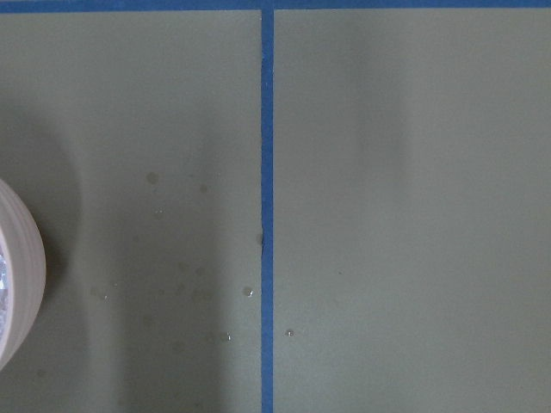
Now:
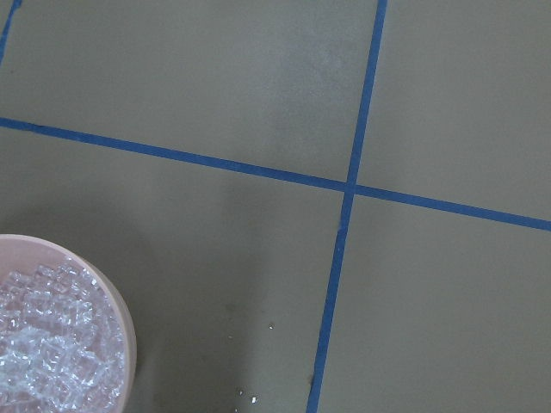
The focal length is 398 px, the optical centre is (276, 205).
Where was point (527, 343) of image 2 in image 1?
[506, 151]
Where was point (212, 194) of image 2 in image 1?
[98, 46]
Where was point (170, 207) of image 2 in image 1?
[52, 74]
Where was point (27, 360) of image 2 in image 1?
out of view
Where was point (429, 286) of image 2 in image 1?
[382, 106]
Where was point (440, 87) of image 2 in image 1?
out of view
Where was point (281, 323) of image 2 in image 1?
[214, 184]
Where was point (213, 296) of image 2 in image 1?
[129, 169]
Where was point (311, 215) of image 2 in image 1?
[225, 48]
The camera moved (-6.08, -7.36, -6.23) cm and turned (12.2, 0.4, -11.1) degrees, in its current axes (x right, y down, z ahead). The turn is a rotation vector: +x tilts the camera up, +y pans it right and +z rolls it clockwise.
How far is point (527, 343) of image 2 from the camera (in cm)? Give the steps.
Same point in image 1: (506, 151)
Lens distortion: small
With the camera's turn undone = (506, 151) rotated by (-12.2, -0.4, 11.1) degrees = (502, 281)
Disparity in y = 281 - 343 = -62 px
Pixels from centre = 281 - 205 = 76 px
Depth = (focal length * move down - pixels from centre * move ahead) / disparity = (398 * (-7.36) - 76 * (-6.23)) / (-62) = (-2929.28 - (-473.48)) / (-62) = -2455.8 / (-62) = 39.6 cm
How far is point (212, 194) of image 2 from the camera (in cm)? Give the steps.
Same point in image 1: (98, 46)
Lens distortion: small
With the camera's turn undone = (98, 46) rotated by (-12.2, -0.4, 11.1) degrees = (131, 108)
Disparity in y = 108 - 194 = -86 px
Pixels from centre = 108 - 205 = -97 px
Depth = (focal length * move down - pixels from centre * move ahead) / disparity = (398 * (-7.36) - (-97) * (-6.23)) / (-86) = (-2929.28 - 604.31) / (-86) = -3533.59 / (-86) = 41.1 cm
